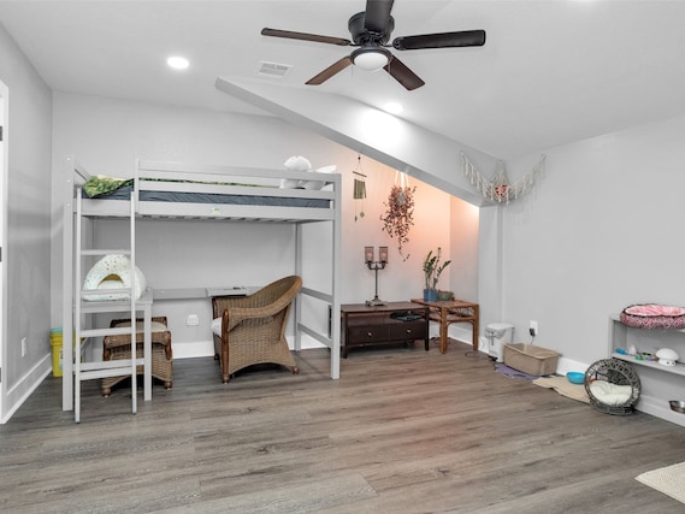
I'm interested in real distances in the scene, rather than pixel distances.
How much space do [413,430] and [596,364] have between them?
160 centimetres

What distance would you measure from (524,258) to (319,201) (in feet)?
7.31

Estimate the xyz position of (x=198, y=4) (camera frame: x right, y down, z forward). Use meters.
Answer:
(-0.87, -1.52, 2.73)

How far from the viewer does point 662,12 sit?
2.40m

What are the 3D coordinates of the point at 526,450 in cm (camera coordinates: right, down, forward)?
(109, 114, 269)

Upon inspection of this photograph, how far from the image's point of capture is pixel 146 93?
4.31 metres

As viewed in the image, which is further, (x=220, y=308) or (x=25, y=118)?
(x=220, y=308)

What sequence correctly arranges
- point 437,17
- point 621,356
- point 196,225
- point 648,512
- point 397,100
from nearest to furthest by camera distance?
point 648,512, point 437,17, point 621,356, point 397,100, point 196,225

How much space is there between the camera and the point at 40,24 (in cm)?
300

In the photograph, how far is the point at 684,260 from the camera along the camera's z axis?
10.7 feet

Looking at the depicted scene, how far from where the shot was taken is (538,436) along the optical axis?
289 centimetres

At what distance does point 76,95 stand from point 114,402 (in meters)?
2.97

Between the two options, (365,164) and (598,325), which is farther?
(365,164)

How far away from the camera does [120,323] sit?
399cm

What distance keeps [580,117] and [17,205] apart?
14.2ft

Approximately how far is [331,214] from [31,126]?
252cm

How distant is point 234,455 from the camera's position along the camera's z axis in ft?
8.46

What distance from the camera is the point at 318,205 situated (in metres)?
3.95

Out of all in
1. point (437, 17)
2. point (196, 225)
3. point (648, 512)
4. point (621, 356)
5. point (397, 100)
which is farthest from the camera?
point (196, 225)

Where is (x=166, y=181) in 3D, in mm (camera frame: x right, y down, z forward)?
(-1348, -582, 3471)

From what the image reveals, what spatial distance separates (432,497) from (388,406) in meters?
1.21

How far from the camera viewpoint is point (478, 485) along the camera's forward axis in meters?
2.30

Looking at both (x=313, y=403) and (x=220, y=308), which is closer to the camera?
(x=313, y=403)
